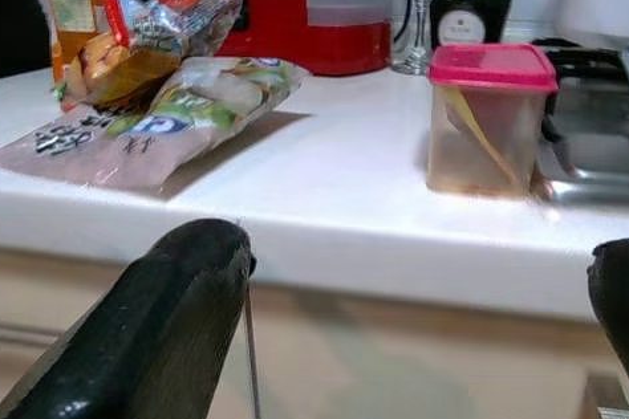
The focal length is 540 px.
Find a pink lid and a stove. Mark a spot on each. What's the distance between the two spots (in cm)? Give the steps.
Pink lid: pixel (492, 65), depth: about 27.5 cm
Stove: pixel (609, 159), depth: about 29.8 cm
Offset across the image: about 8.4 cm
Depth offset = 29.8 - 27.5 = 2.3 cm
Straight-line distance = sqrt(offset across the image^2 + depth offset^2) = sqrt(8.4^2 + 2.3^2) = 8.7 cm
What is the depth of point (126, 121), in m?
0.332
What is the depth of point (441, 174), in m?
0.291
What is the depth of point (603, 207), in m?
0.272
